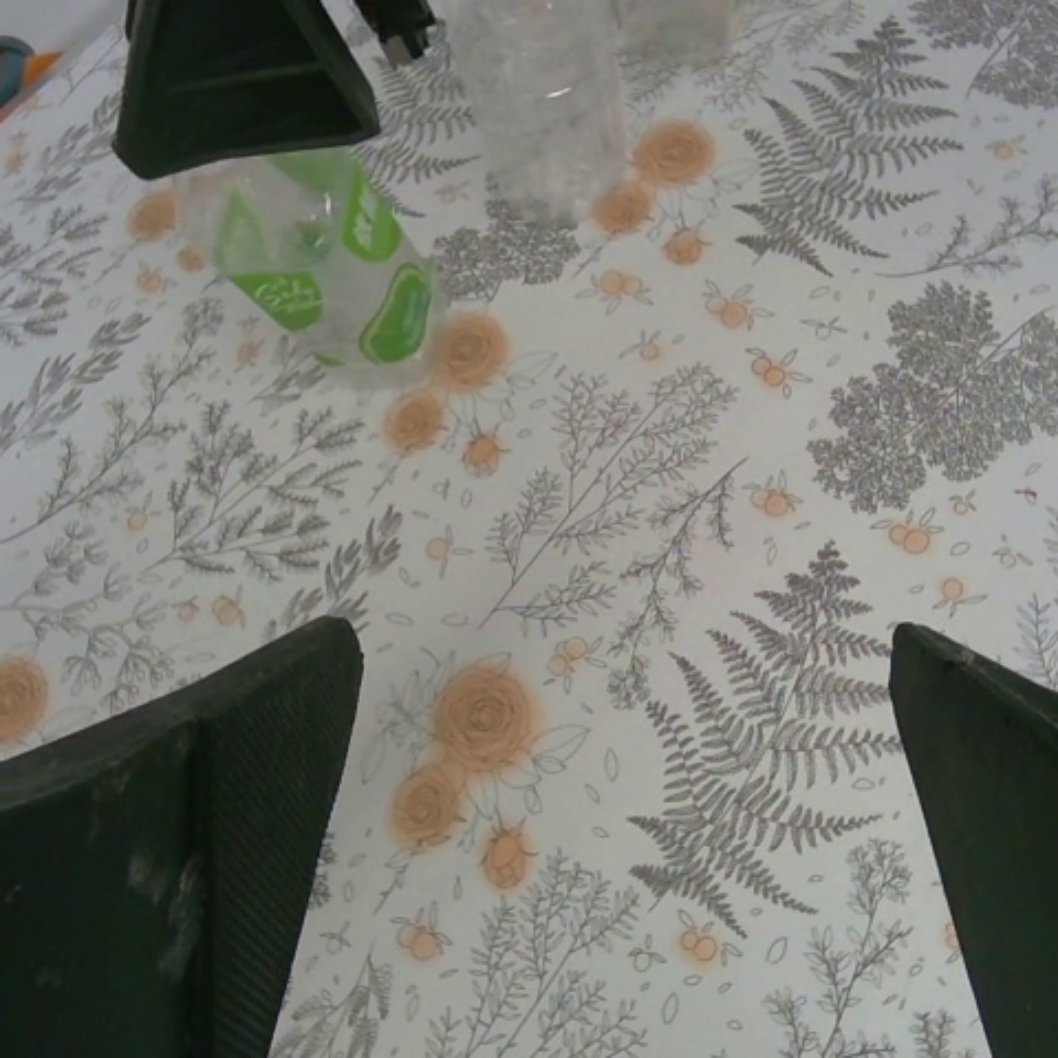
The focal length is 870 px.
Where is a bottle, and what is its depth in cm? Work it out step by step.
Pixel: (296, 225)
Edges: (262, 310), (381, 198)
Span in the image = sqrt((381 - 262)^2 + (310 - 198)^2) = 163 px
True span: about 6.3 cm
Depth = focal length * true span / span in the image = 870 * 6.3 / 163 = 33.6 cm
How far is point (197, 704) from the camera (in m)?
0.104
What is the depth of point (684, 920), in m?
0.329
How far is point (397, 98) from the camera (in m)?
0.465
